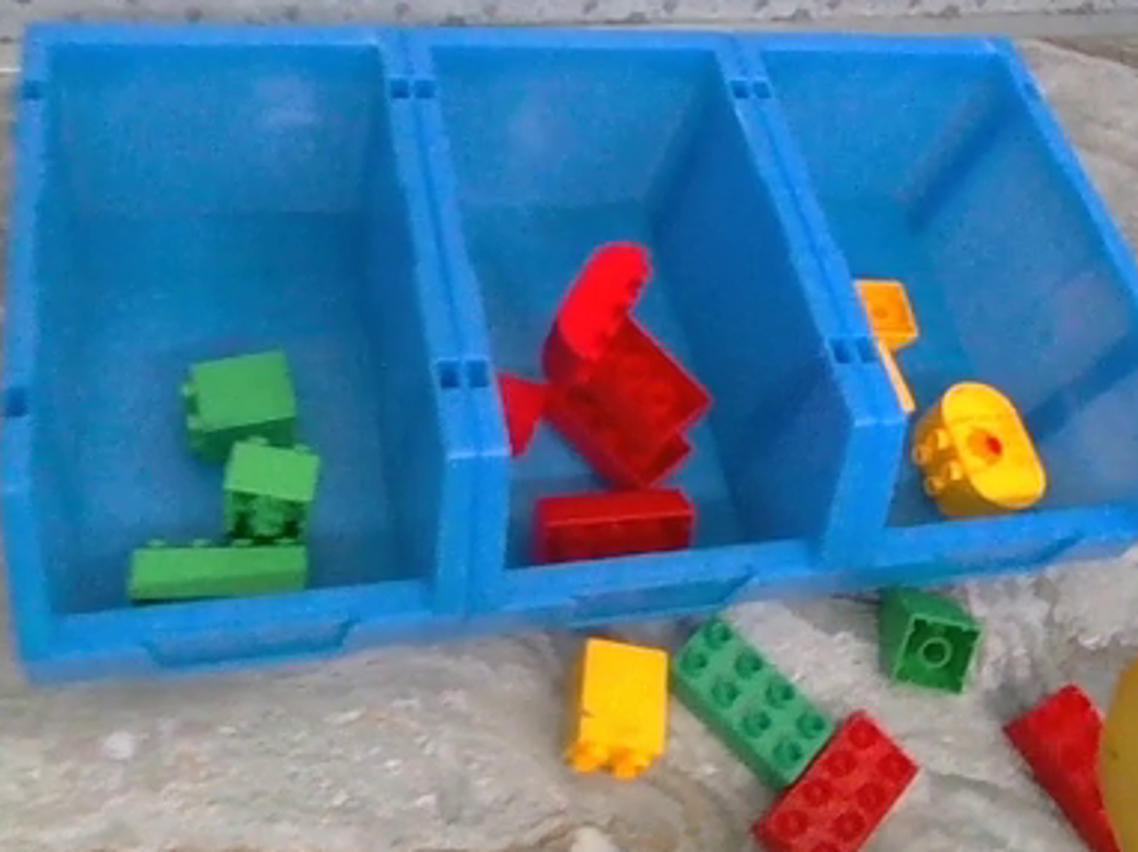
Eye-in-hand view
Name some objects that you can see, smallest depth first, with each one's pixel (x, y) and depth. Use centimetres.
- green toy brick: [269, 493]; 41.8 cm
- green toy brick: [192, 570]; 42.9 cm
- yellow toy brick: [621, 722]; 43.2 cm
- green toy brick: [725, 680]; 45.8 cm
- red toy brick: [570, 528]; 46.7 cm
- green toy brick: [230, 400]; 47.1 cm
- red toy brick: [612, 281]; 47.9 cm
- green toy brick: [924, 639]; 48.4 cm
- red toy brick: [650, 397]; 49.3 cm
- red toy brick: [522, 400]; 50.0 cm
- red toy brick: [585, 421]; 50.6 cm
- yellow toy brick: [975, 457]; 53.2 cm
- blue plastic bin: [186, 195]; 53.9 cm
- blue plastic bin: [555, 147]; 56.3 cm
- yellow toy brick: [892, 320]; 57.3 cm

